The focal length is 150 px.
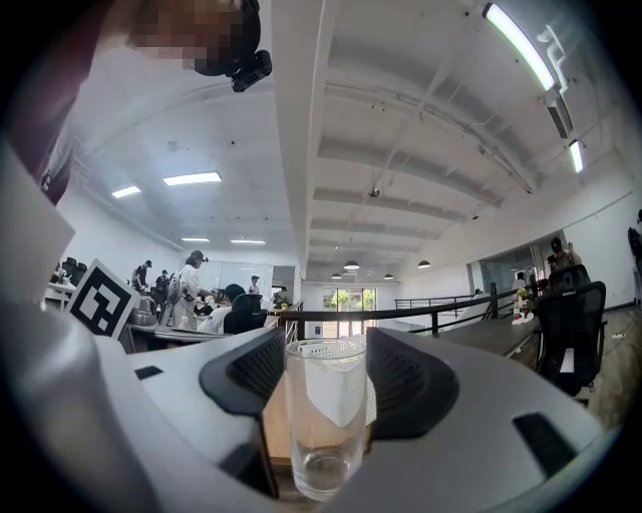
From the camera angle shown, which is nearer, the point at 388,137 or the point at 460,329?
the point at 460,329

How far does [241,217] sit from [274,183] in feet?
7.35

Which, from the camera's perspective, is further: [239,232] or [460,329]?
[239,232]

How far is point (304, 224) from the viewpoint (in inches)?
86.20

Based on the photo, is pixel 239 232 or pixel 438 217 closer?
pixel 438 217

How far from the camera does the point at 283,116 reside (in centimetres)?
73.6

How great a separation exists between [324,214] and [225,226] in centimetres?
397.5

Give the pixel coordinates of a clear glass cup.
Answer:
(323, 422)

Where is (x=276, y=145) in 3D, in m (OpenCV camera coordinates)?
(-0.910, -2.011, 2.374)

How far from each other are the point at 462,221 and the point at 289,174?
20.374ft

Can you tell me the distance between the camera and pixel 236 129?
1934 mm

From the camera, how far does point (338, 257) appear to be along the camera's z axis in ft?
22.99

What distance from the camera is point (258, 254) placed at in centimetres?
573.5

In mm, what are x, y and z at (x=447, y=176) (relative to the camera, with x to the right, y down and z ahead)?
(2818, -1818, 2740)

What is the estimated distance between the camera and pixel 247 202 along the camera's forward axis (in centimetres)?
402.7

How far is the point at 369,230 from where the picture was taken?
211.29 inches

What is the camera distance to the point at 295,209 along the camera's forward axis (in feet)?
5.89

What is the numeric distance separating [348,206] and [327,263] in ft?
10.68
